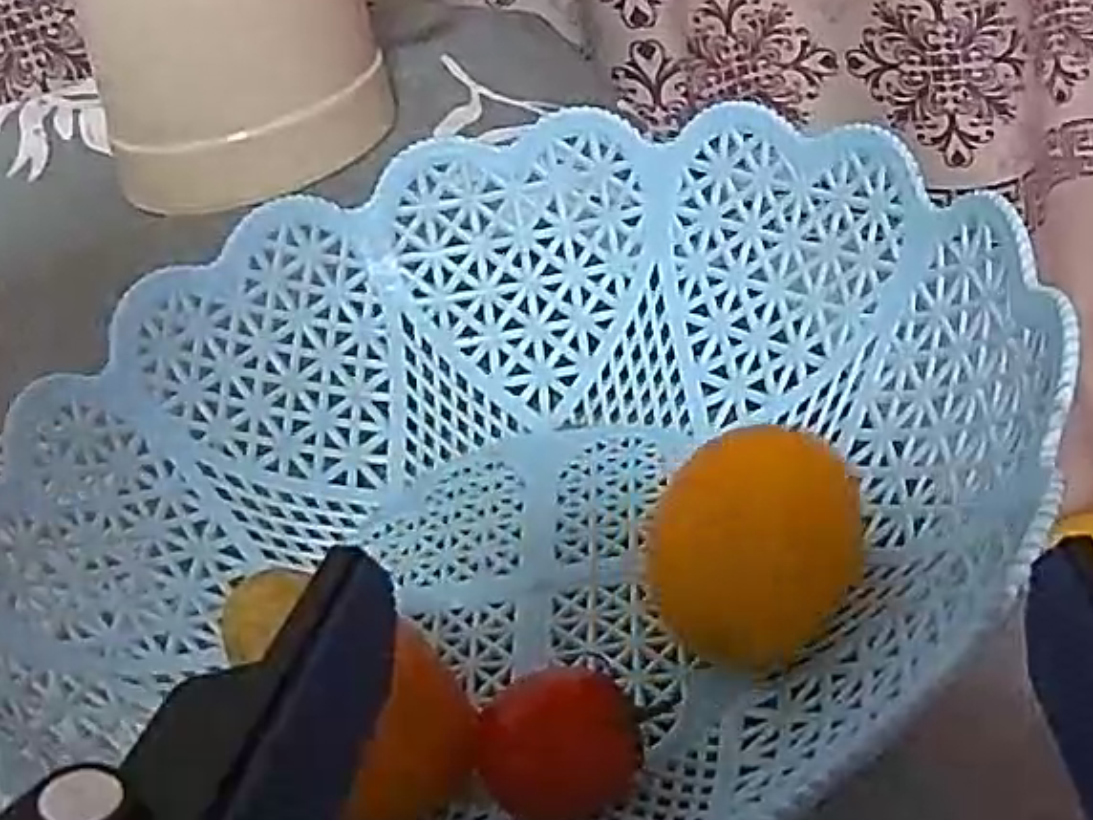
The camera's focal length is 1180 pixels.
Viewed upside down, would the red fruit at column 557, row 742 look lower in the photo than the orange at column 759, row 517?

no

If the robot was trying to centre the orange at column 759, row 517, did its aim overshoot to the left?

yes

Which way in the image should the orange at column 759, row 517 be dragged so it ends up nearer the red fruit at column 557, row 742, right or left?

left

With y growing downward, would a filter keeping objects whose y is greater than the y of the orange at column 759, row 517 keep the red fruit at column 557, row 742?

yes

